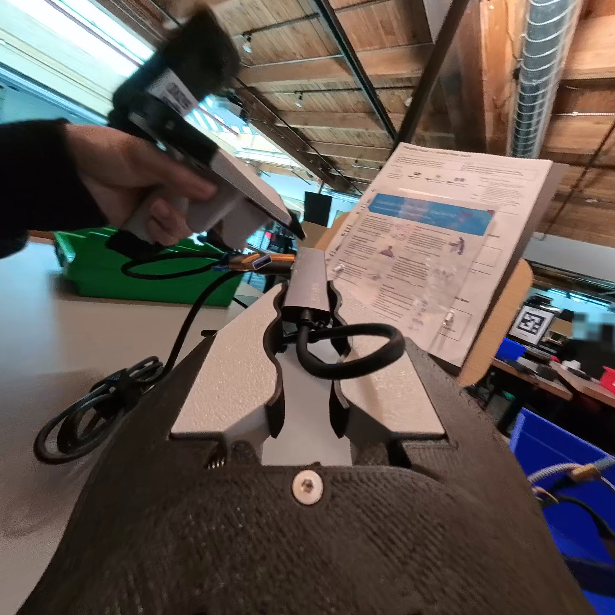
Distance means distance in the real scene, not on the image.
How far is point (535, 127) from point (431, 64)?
2641 millimetres

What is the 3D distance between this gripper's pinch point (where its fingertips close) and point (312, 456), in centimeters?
19.7

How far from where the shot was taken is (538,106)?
86.73 inches

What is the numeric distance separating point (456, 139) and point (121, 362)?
13.229 feet

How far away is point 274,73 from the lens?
13.853ft

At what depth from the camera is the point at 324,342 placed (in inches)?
23.22

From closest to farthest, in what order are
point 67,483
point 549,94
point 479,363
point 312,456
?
1. point 67,483
2. point 312,456
3. point 479,363
4. point 549,94

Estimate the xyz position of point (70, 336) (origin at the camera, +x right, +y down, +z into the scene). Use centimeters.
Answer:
(-27.3, 3.4, 29.8)

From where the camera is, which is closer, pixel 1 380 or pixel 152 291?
pixel 1 380

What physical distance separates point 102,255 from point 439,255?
20.46 inches

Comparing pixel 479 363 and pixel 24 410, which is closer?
pixel 24 410

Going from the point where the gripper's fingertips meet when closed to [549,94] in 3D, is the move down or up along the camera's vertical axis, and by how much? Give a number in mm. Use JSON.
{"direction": "up", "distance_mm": 1714}

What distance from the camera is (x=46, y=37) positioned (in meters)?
4.003

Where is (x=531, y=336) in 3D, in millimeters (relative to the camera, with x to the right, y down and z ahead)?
(1770, 229, 2041)

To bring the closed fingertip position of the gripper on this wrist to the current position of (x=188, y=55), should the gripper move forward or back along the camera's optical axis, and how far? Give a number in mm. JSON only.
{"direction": "forward", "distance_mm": 44}

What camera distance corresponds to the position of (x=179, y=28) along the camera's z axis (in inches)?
7.57

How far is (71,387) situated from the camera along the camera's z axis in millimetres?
233

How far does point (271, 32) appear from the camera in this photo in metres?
3.586

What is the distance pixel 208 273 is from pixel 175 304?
0.279ft

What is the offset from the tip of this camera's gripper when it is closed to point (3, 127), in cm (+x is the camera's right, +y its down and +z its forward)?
(-20.0, -10.4, 1.7)

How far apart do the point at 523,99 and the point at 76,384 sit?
11.085 ft

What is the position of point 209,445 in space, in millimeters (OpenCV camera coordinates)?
(-23, 32, 60)

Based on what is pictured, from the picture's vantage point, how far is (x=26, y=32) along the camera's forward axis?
3871 millimetres

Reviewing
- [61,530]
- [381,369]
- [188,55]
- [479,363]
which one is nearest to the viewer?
[381,369]

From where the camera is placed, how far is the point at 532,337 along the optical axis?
2.030 metres

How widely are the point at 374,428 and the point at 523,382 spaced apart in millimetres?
1689

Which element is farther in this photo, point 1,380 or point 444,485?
point 1,380
